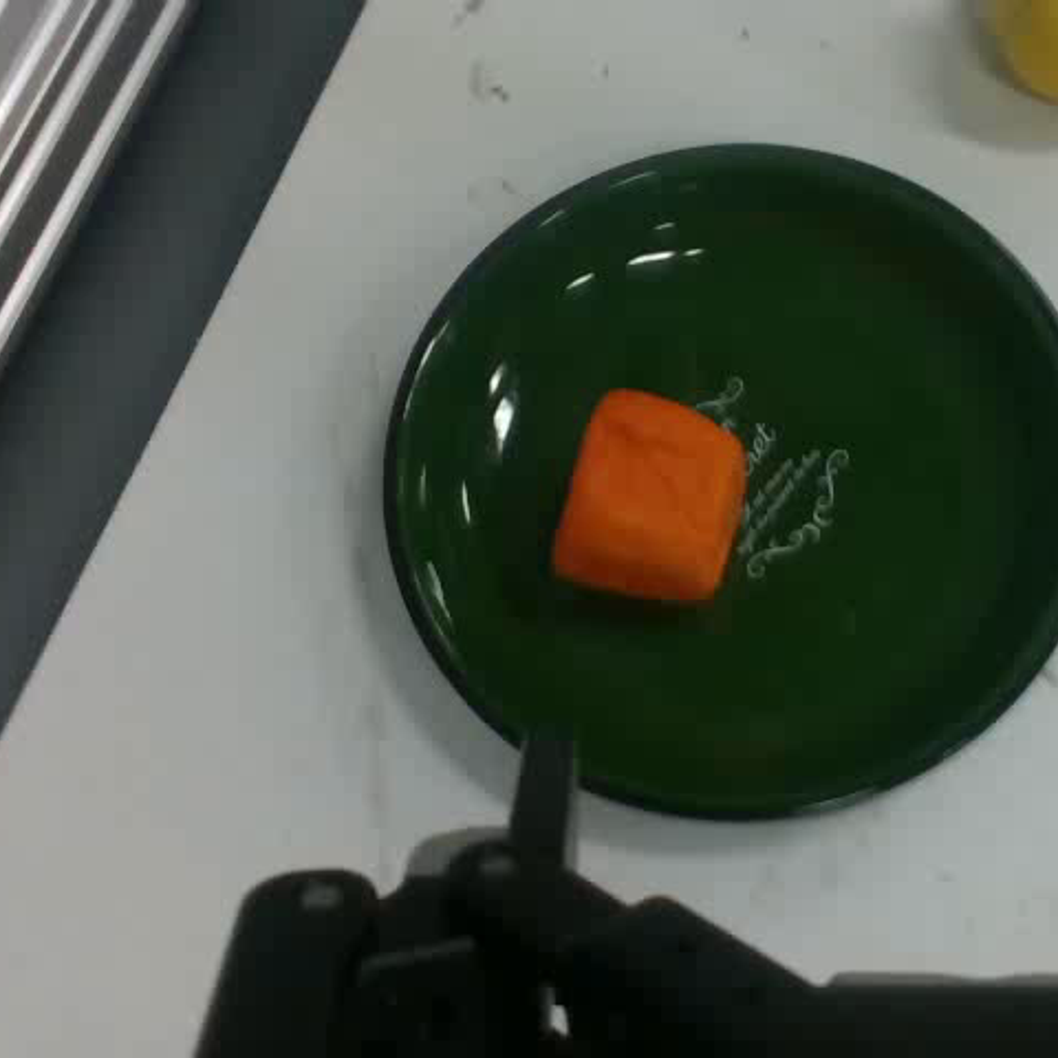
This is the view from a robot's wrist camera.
### Which of the orange pepper at (x=644, y=497) or the dark green plate at (x=933, y=439) would leave less free room in a box after being packed?
the dark green plate

### If the image were rotated by four quarter turns, would the dark green plate at (x=933, y=439) sit on the left or right?
right

### A tally swapped the sizes of the two items. Which item, the orange pepper at (x=644, y=497) or the dark green plate at (x=933, y=439), did it record as the small one?
the dark green plate

### Would the dark green plate at (x=933, y=439) be on the right or left hand side of a person looking over the camera's shoulder?
right

